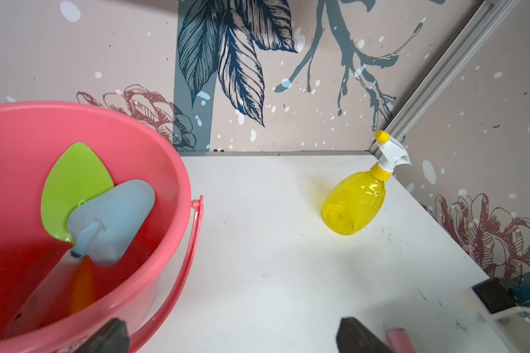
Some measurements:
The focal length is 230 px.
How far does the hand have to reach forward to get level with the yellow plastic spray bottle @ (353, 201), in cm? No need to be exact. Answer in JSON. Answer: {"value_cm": 30}
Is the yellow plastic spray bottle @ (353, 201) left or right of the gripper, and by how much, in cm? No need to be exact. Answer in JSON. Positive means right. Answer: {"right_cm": 22}
